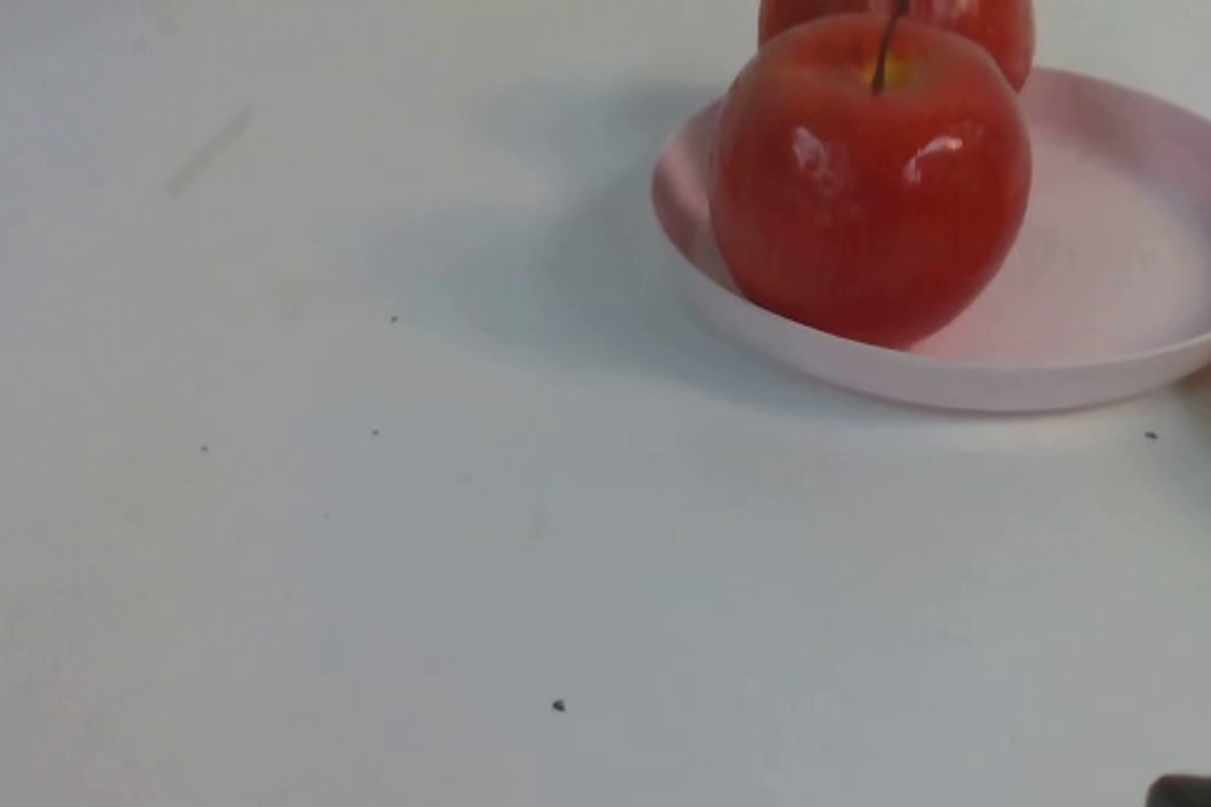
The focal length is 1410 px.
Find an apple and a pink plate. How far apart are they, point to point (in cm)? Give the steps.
Apple: at (871, 158), depth ≈ 32.7 cm
Pink plate: at (1162, 235), depth ≈ 42.3 cm
Offset in the image plane ≈ 9.7 cm
Depth offset = 42.3 − 32.7 = 9.6 cm
Distance = √(offset in the image plane² + depth offset²) = √(9.7² + 9.6²) = 13.6 cm
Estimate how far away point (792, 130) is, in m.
0.331
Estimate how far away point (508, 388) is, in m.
0.371
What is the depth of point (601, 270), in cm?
41.5
